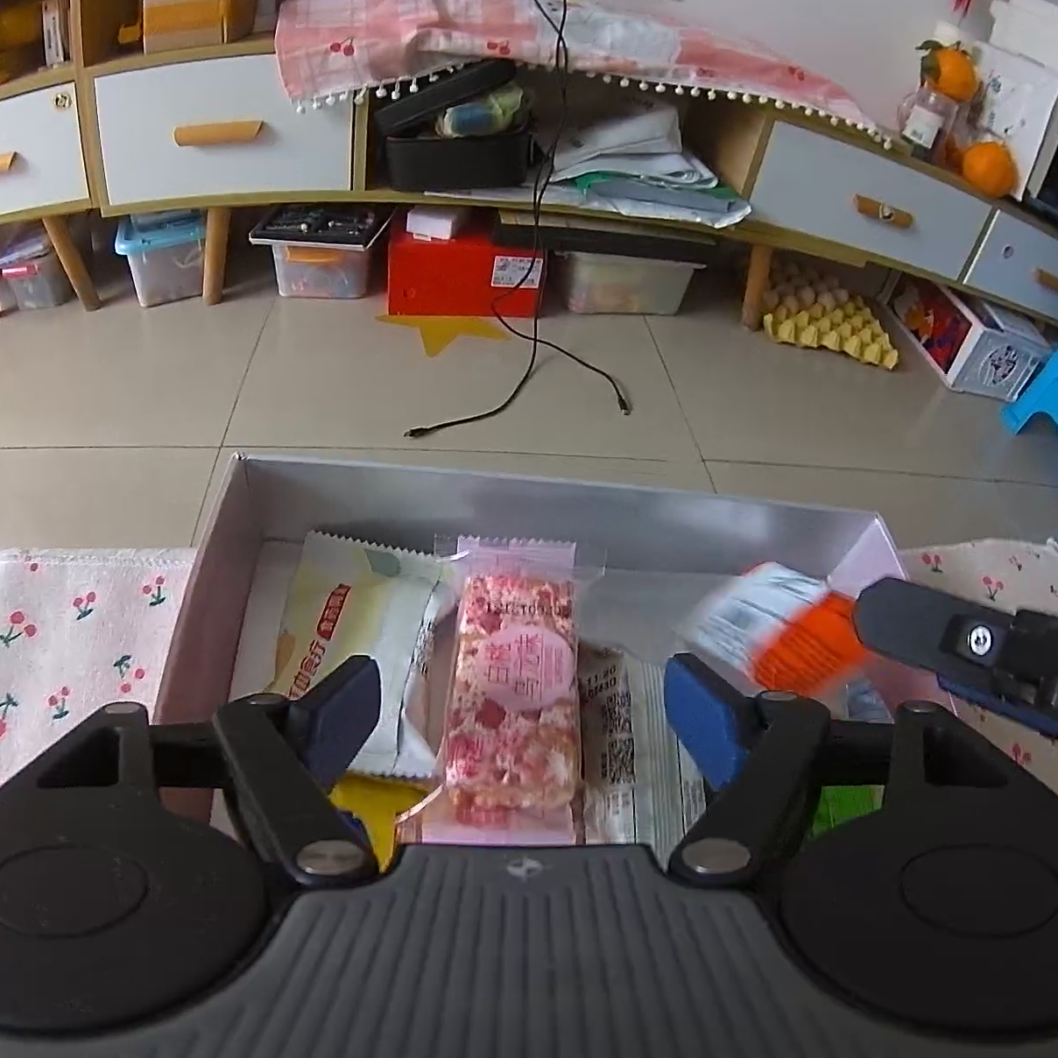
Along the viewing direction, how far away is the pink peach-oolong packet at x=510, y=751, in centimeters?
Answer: 16 cm.
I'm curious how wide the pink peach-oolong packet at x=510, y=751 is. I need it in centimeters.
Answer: 3 cm.
